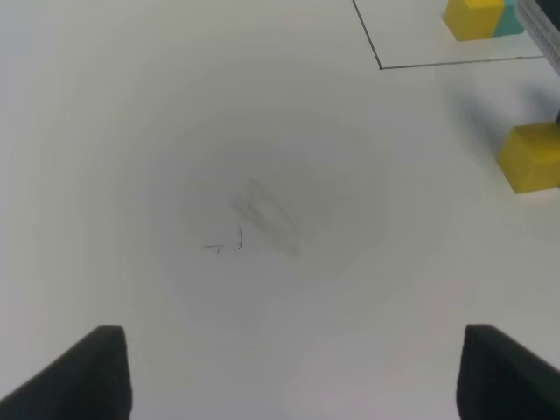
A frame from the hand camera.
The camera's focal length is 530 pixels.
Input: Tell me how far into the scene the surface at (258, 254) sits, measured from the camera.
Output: About 39 centimetres.
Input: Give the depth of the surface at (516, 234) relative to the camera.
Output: About 42 centimetres.
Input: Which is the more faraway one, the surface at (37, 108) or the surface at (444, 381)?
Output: The surface at (37, 108).
